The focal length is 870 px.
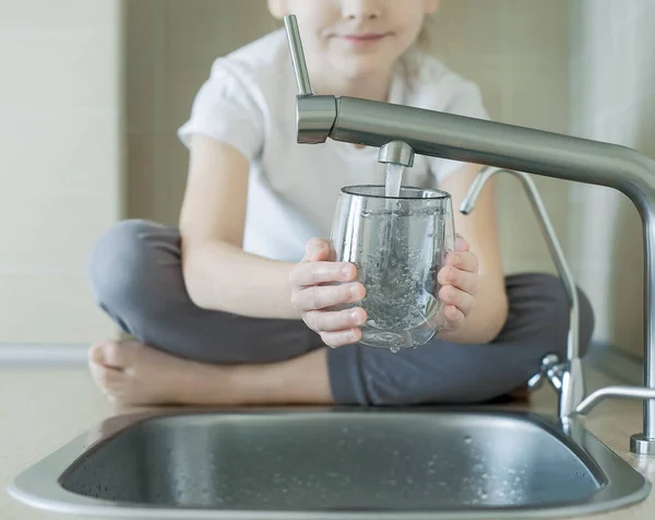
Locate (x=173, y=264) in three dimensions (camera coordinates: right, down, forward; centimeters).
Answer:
(-20, 1, 113)

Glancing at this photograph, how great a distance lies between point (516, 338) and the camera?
3.69ft

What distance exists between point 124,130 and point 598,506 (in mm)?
1229

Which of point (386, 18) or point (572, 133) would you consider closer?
point (386, 18)

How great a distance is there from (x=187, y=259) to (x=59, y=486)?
1.60 ft

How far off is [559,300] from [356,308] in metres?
0.59

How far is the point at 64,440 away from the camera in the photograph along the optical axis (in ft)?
3.01

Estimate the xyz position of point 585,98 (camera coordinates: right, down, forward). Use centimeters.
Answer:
(49, -30, 164)

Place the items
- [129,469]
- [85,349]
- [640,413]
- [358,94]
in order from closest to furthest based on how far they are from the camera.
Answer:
[129,469], [640,413], [358,94], [85,349]

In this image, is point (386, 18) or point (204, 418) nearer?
point (204, 418)

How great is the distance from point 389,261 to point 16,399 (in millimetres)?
748

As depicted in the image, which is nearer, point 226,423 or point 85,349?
point 226,423

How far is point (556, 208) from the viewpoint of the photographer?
171 centimetres

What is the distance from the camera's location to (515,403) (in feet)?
3.71

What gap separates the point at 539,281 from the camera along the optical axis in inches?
47.5

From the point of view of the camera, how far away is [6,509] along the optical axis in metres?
0.64

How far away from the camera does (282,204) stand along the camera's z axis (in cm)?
134

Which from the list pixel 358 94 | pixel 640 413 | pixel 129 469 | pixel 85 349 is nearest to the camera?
pixel 129 469

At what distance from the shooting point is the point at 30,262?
1586 millimetres

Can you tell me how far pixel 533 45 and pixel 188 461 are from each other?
114 centimetres

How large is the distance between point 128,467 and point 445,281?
0.42 m

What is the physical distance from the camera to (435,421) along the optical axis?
983 millimetres

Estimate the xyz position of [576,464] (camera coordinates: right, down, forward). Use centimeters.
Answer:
(24, 19, 82)
